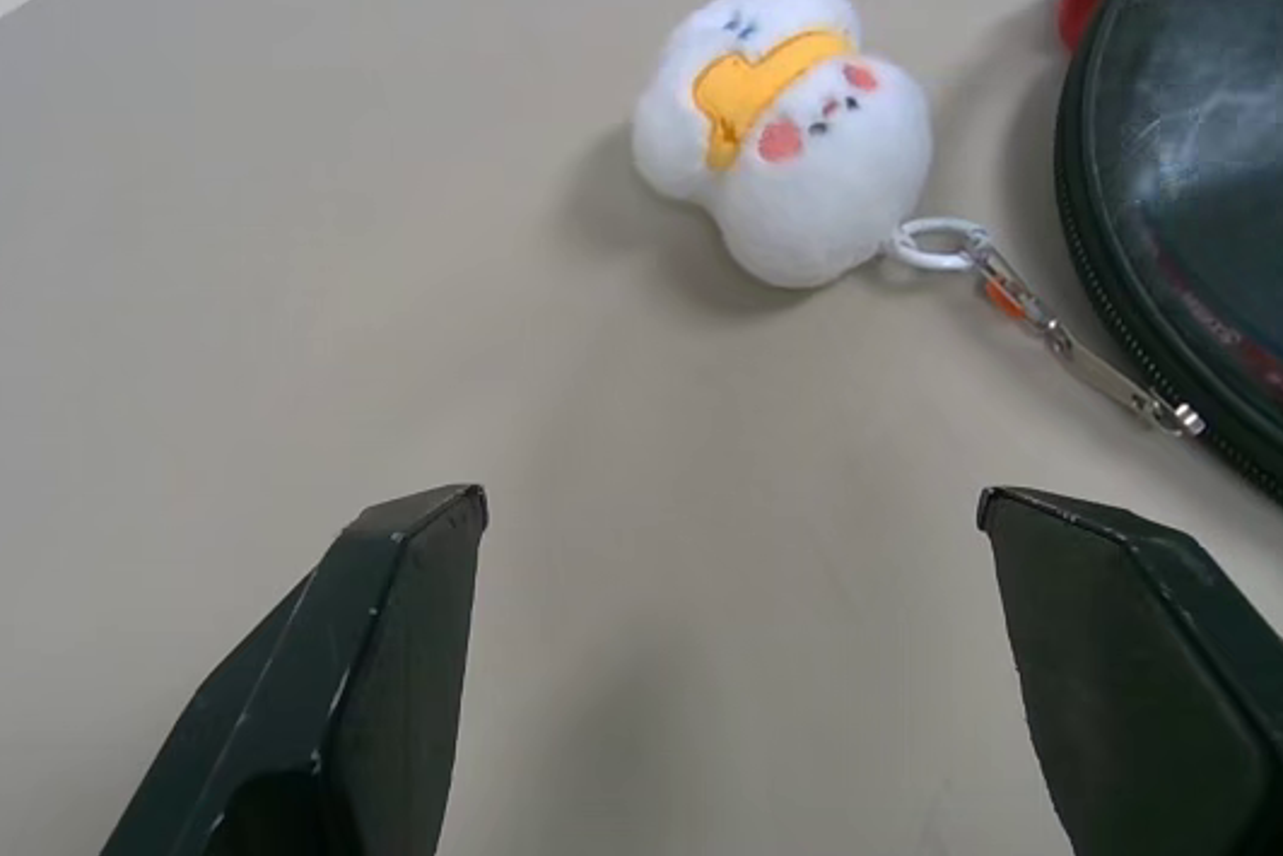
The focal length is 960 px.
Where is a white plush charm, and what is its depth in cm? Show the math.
Pixel: (768, 124)
Opposite edges: (712, 216), (860, 50)
Size in pixels = √((860 − 712)² + (216 − 50)²) = 222 px
Physical size ≈ 4.3 cm
Depth = focal length × physical size ÷ size in pixels = 960 × 4.3 ÷ 222 = 18.6 cm
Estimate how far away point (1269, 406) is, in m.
0.157
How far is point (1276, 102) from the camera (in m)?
0.185
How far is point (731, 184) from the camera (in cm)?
18.6
